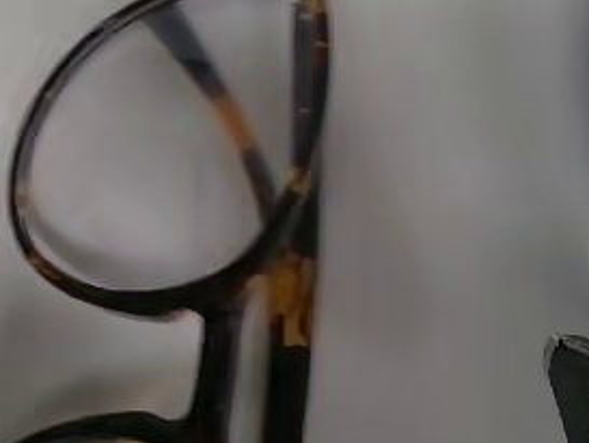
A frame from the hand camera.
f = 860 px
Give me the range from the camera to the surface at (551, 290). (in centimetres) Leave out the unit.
13.3
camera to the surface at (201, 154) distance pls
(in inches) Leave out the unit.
5.2
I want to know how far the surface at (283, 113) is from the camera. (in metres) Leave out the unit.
0.137
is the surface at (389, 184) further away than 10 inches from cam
no
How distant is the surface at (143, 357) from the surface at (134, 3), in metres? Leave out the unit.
0.058
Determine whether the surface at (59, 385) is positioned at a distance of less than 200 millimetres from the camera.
yes
